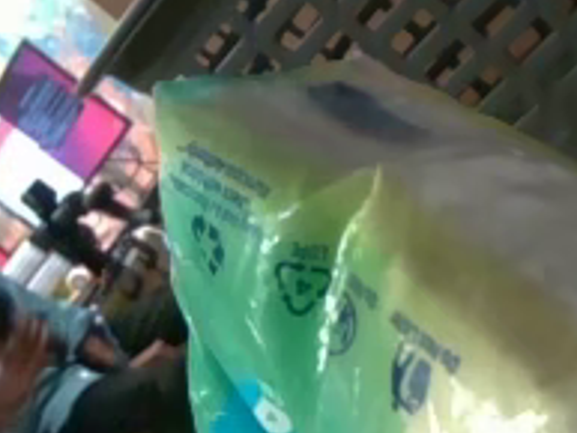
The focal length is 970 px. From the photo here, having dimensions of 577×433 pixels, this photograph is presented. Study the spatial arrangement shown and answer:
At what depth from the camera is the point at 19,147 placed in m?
2.837

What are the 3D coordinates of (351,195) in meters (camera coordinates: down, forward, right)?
(-0.002, 0.081, 0.005)

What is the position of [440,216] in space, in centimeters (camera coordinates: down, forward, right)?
(0.0, 7.6, 1.2)

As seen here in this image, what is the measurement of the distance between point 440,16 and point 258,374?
411 mm

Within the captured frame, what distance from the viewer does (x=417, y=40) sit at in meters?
0.491

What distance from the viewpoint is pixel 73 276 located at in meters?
2.410

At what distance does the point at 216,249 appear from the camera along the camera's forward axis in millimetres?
91

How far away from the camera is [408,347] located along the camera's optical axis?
7.1 centimetres

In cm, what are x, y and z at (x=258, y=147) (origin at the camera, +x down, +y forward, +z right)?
(-0.6, 8.9, -0.2)

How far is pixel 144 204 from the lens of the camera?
2.520 metres

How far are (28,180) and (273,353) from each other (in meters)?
2.840

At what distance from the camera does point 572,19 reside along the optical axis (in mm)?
469

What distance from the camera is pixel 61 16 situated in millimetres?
3100

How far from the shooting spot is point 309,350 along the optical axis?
8.1 cm

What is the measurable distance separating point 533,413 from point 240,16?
0.443 m
